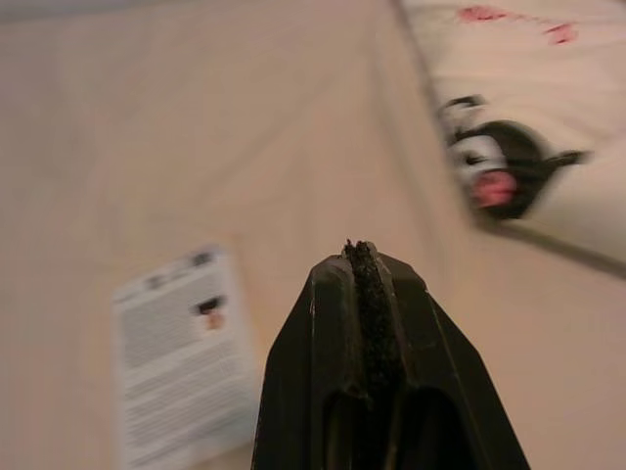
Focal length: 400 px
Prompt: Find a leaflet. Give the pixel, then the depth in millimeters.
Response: (181, 352), 369 millimeters

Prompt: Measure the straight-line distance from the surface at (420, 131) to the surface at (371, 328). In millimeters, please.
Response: 442

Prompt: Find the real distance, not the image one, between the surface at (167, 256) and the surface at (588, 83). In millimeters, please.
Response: 494

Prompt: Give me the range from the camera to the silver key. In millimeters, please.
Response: Can't see any silver key

